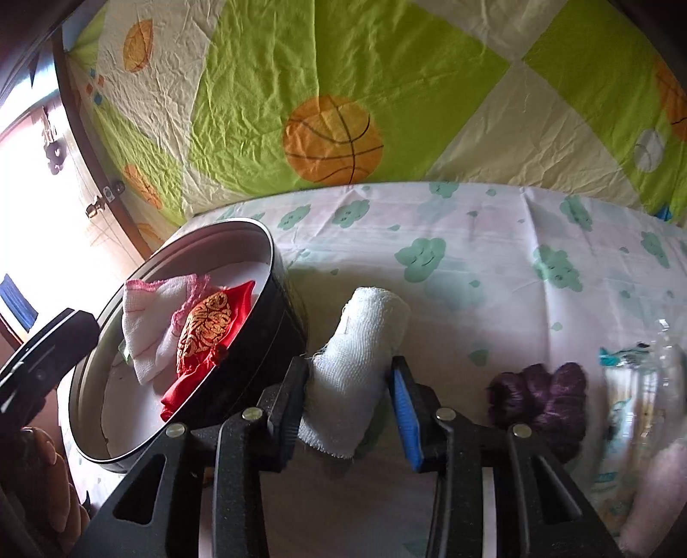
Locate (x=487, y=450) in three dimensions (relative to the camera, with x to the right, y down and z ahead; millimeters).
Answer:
(42, 46, 61)

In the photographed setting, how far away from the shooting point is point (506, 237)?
0.21 m

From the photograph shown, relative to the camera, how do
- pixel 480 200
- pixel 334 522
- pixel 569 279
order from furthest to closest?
pixel 480 200 → pixel 569 279 → pixel 334 522

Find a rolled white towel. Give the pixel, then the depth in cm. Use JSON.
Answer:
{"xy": [361, 339], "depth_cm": 10.6}

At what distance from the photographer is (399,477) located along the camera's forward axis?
0.366 feet

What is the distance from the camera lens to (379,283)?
0.22 m

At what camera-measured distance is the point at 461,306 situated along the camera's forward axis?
6.98 inches

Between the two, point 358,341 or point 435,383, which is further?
point 435,383

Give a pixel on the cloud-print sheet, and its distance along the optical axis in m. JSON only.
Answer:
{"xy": [472, 241], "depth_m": 0.222}

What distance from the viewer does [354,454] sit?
128mm

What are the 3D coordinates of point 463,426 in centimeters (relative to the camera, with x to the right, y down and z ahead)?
(3.5, 3.9, 6.7)

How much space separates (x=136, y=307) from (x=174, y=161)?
391 mm

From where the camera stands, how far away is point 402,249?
0.796 ft

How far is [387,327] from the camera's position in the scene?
0.11m

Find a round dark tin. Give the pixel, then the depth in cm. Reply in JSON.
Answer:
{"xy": [284, 296], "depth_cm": 16.1}

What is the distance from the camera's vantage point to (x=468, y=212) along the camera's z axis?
0.26 metres

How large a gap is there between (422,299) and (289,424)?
144 millimetres

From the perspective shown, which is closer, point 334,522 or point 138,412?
point 334,522

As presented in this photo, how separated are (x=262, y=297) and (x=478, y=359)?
13.3 centimetres

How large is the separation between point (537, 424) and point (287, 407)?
111 mm
